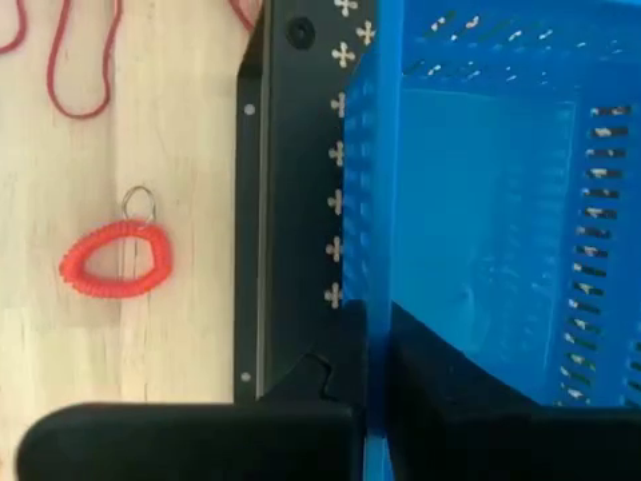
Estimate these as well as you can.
sensor-to-surface at (243,107) distance = 26 cm
Euclidean the surface at (500,104)–the blue basket at pixel (553,201) = 5 cm
the blue basket at pixel (553,201) observed depth = 18 cm
nearer item, the surface at (2,131) vs the surface at (500,104) = the surface at (500,104)
